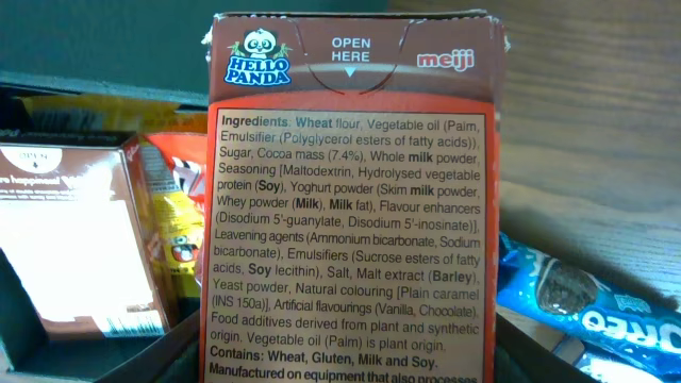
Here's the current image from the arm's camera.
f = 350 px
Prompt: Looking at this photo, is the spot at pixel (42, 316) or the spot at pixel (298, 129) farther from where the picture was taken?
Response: The spot at pixel (42, 316) sits farther back.

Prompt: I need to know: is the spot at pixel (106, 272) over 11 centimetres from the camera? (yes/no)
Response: yes

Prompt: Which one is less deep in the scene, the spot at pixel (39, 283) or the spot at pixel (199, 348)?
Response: The spot at pixel (199, 348), by the look of it.

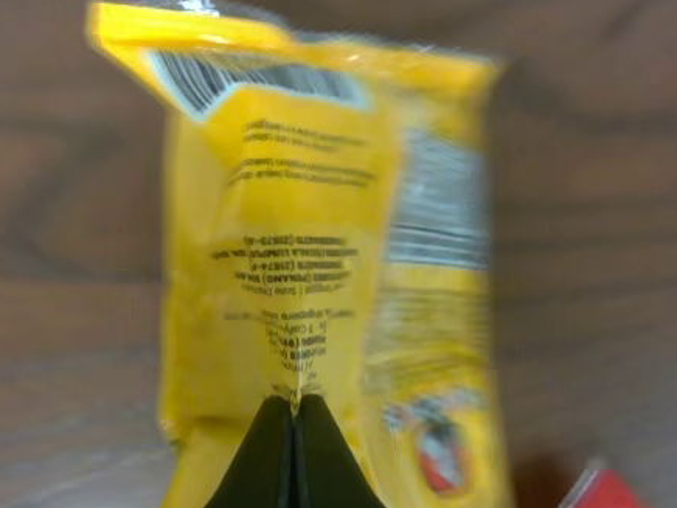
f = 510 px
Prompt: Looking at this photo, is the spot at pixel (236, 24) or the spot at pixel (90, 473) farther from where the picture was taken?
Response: The spot at pixel (236, 24) sits farther back.

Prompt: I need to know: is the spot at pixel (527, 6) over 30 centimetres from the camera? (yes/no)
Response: no

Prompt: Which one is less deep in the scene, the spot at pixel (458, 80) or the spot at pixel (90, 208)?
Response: The spot at pixel (90, 208), by the look of it.

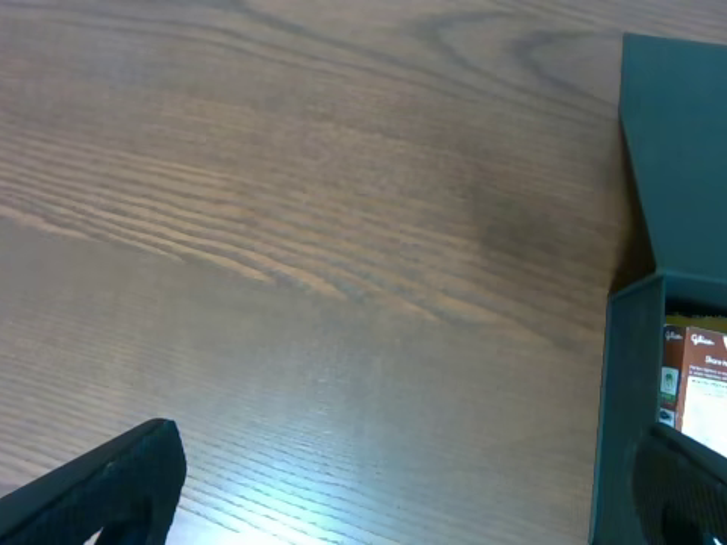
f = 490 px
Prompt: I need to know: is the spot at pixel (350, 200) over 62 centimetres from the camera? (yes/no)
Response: no

